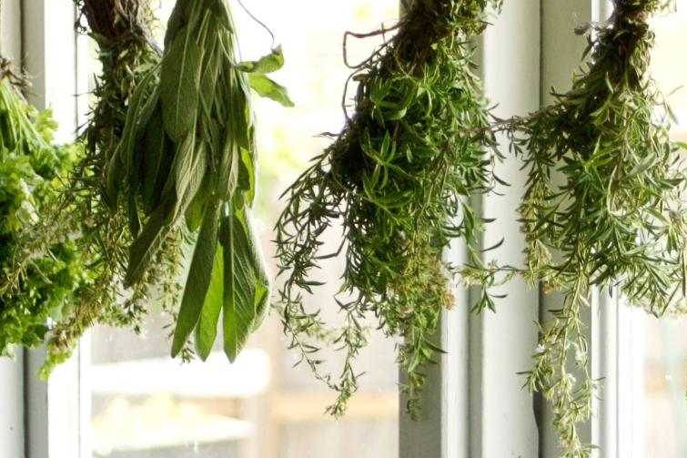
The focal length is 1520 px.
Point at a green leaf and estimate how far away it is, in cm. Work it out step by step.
Location: (242, 283)
Opposite edges: (235, 358), (240, 210)
Size in the image = √((240 - 235)² + (358 - 210)²) = 148 px
Actual size ≈ 7.5 cm
Depth = focal length · actual size / size in the image = 1520 · 7.5 / 148 = 77.0 cm
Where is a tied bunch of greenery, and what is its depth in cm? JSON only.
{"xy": [404, 164], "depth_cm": 76.3}
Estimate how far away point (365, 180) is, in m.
0.75
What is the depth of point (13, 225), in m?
0.93
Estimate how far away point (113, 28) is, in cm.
87.5
